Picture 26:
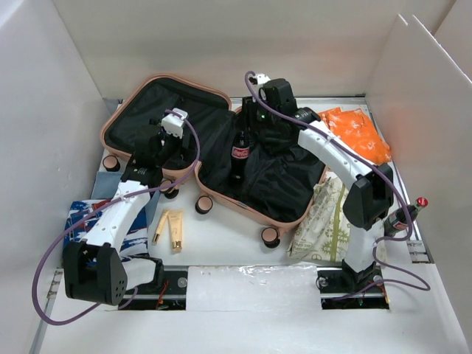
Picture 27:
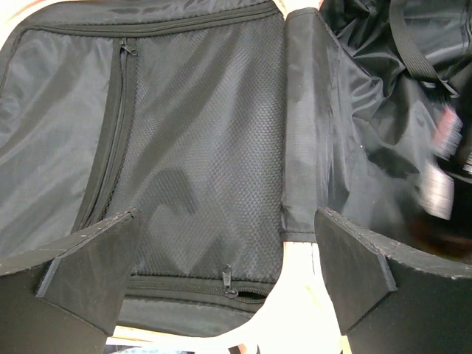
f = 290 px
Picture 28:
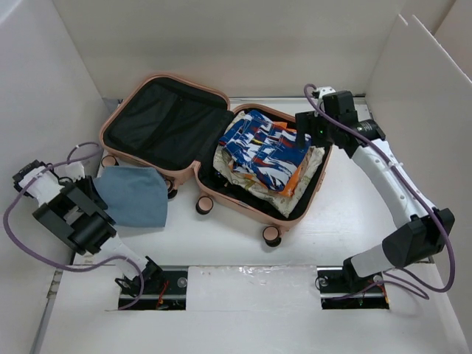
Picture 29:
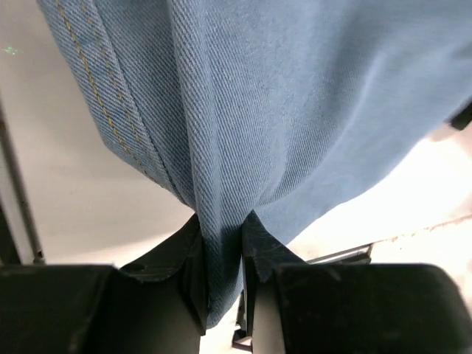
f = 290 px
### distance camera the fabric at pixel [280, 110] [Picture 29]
137 mm.

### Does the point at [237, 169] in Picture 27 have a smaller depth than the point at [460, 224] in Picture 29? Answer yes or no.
Yes.

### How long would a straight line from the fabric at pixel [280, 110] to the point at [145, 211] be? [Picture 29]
145 mm.

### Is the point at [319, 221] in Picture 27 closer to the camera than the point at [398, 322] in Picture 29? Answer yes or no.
No.

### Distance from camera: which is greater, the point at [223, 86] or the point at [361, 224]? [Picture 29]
The point at [361, 224].

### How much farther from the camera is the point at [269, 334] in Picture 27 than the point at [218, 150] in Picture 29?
121 mm.

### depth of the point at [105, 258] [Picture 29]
238 mm.

